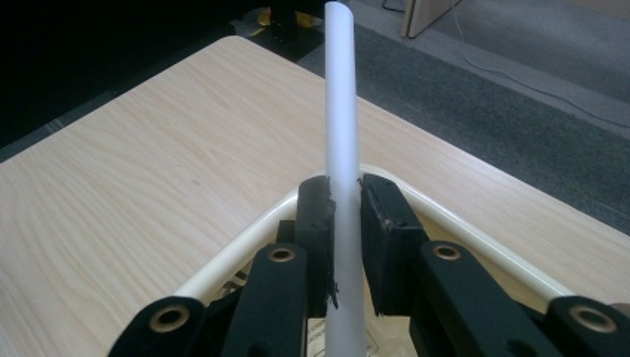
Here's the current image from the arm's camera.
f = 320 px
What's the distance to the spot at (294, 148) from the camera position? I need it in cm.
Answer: The depth is 34.5 cm.
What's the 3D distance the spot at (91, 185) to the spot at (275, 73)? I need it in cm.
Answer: About 24.4 cm.
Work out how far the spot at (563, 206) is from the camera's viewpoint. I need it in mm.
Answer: Estimated at 295 mm.
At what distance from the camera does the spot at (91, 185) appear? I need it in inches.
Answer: 12.7 in.
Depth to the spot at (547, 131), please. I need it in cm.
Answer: It's about 118.0 cm away.
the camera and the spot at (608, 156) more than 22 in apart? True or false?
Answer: True
